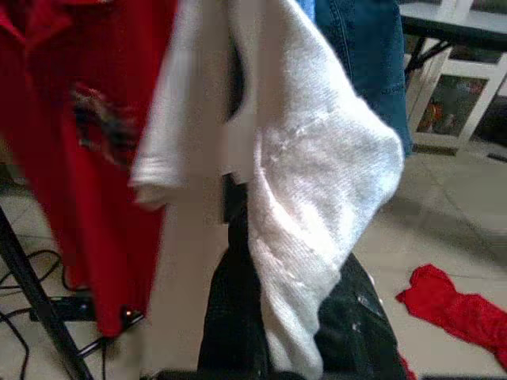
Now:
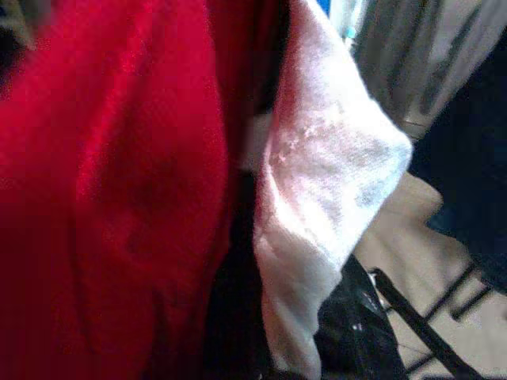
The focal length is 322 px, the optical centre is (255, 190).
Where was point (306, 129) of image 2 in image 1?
moved
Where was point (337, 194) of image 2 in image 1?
moved
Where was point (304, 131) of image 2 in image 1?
moved
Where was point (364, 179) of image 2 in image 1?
moved
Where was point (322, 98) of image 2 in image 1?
moved
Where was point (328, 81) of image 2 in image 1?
moved
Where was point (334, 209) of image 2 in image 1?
moved
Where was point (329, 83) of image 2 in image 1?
moved
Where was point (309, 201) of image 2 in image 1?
moved
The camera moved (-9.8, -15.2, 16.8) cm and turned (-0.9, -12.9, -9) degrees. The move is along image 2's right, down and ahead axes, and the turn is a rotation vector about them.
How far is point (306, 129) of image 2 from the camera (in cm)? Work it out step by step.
Match in image 1: it moved, so can't triangulate
Estimated depth ≈ 5.7 cm
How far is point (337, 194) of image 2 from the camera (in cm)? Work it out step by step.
Match in image 1: it moved, so can't triangulate
Estimated depth ≈ 5.5 cm
